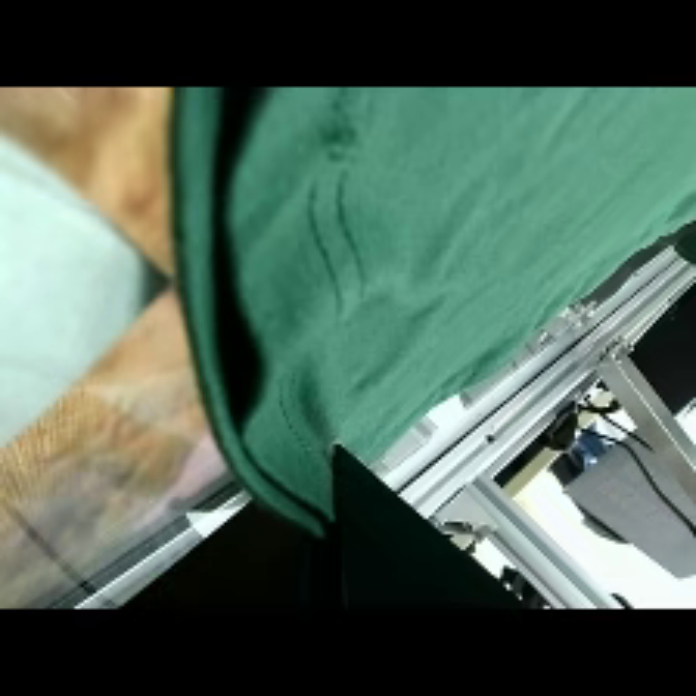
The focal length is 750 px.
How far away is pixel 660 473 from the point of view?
618 mm

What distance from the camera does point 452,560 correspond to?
116 millimetres

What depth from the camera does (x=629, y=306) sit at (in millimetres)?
541

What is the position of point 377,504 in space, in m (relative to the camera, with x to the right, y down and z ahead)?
(0.009, 0.026, 0.134)

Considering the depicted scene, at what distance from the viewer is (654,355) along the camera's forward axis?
67.6cm

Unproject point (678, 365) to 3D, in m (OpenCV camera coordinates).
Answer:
(0.314, 0.004, 0.661)

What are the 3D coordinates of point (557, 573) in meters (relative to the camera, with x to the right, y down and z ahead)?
(0.130, 0.119, 0.415)

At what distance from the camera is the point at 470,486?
0.427 metres

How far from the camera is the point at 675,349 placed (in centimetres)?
65.8

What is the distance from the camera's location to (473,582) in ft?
0.360

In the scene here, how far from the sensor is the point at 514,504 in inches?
16.81

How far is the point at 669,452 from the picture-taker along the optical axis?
1.679ft
